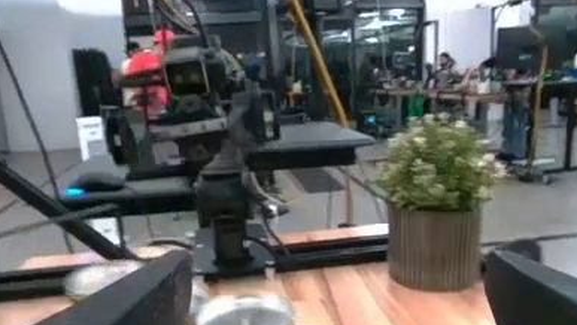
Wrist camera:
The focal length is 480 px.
Measured from the camera, the spot at pixel (194,81) is 0.53m away.
The distance between the camera and the spot at pixel (465,35) comes out to 4.95m.
The spot at pixel (442,12) is at a depth of 5.01m.
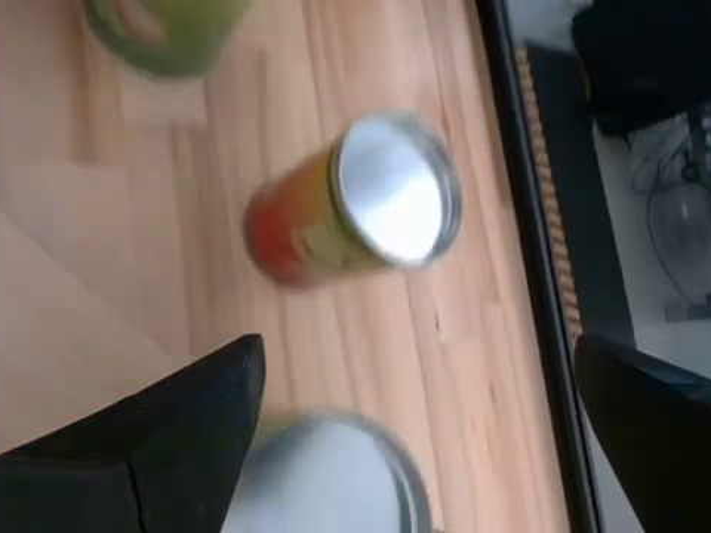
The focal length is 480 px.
Measured from the camera, the spot at pixel (424,94) is 0.37m away.
The distance between the camera and the spot at pixel (199,171) comes out to 0.26m.
The spot at pixel (616,301) is at a depth of 2.13m.
